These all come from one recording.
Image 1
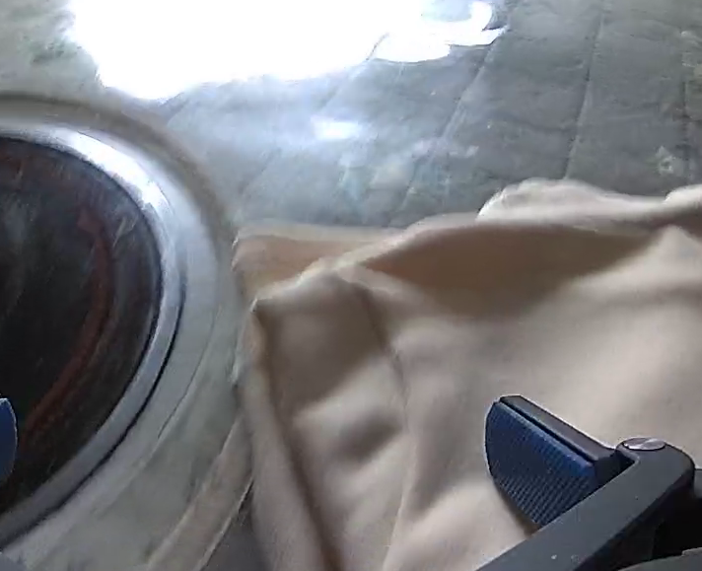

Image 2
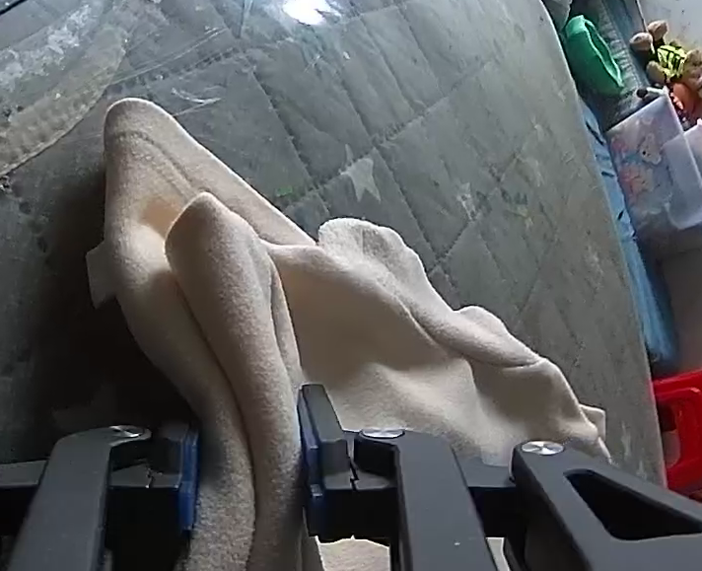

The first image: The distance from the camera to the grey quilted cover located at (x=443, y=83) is 341 millimeters.
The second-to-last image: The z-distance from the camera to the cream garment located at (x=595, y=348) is 173 millimeters.
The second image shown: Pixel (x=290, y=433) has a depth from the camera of 129 millimeters.
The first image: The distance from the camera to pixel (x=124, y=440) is 184 millimeters.
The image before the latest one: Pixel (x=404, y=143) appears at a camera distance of 296 millimeters.
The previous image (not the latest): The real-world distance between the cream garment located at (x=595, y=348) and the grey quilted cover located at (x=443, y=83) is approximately 203 millimeters.
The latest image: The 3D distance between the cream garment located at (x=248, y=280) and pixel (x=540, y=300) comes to 274 millimeters.
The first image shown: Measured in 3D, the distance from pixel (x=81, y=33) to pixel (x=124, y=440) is 283 millimeters.
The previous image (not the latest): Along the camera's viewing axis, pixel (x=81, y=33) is 377 millimeters out.
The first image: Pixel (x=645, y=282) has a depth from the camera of 195 millimeters.
